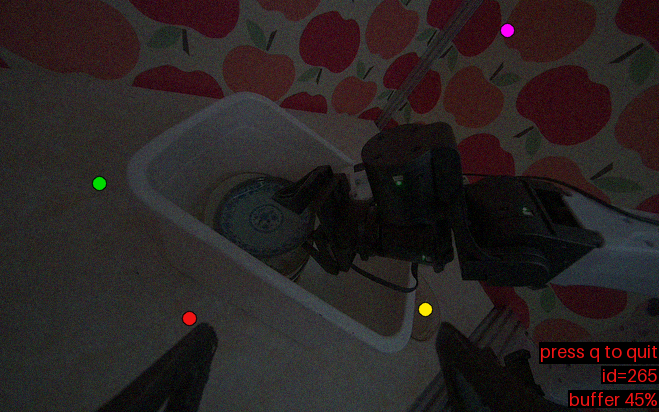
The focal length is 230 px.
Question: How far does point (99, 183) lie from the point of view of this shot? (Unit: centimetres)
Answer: 34.8

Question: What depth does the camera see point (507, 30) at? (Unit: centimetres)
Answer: 62.4

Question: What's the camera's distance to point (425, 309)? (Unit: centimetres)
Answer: 52.3

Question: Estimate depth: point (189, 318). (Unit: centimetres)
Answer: 31.4

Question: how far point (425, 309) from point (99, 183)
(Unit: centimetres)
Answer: 65.1

